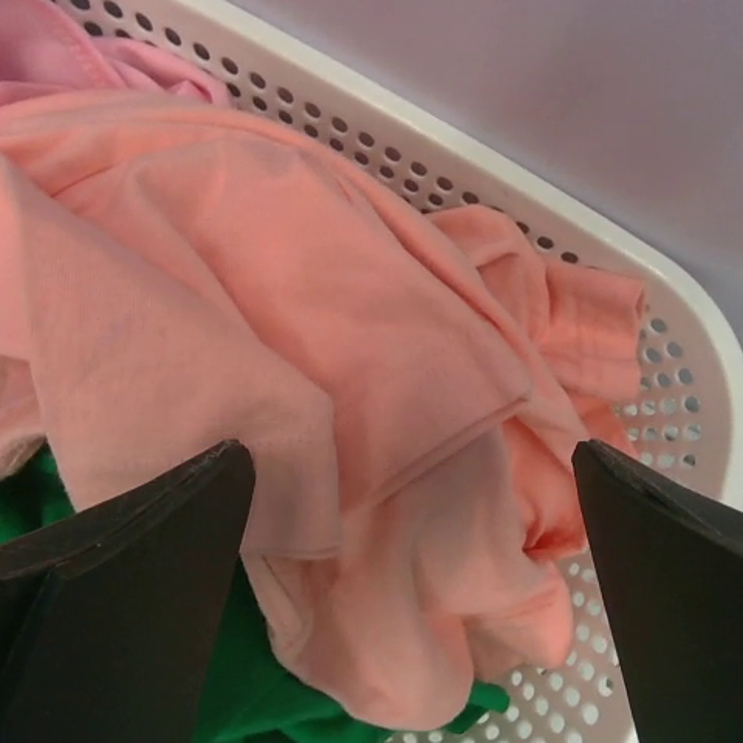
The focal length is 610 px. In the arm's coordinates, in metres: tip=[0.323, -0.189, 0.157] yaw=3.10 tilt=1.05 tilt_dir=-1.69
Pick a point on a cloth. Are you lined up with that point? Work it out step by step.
Cloth: at (409, 390)
Going straight down, the gripper lands at: (400, 458)
Gap right in the picture: about 0.002 m
Gap up in the picture: about 0.019 m
Picture right, in the arm's axes = (cos(yaw), sin(yaw)) = (cos(3.10), sin(3.10)) = (-0.999, 0.042)
Picture up, in the arm's axes = (-sin(yaw), cos(yaw)) = (-0.042, -0.999)
Move = gap right * picture right + gap up * picture up = 0.002 * (-0.999, 0.042) + 0.019 * (-0.042, -0.999) = (-0.003, -0.019) m
New position = tip + move = (0.323, -0.189) + (-0.003, -0.019) = (0.320, -0.208) m
Distance to move = sqrt((-0.003)^2 + (-0.019)^2) = 0.019 m
Lined up (within 0.02 m)? 0.019 < 0.02, so yes
